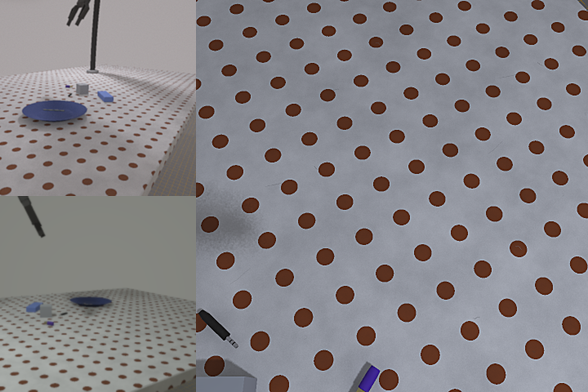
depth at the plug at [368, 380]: 40 cm
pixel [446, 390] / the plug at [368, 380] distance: 7 cm
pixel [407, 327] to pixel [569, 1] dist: 48 cm
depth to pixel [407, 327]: 44 cm
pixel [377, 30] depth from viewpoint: 58 cm
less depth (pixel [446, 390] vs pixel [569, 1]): pixel [446, 390]
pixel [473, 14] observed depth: 60 cm
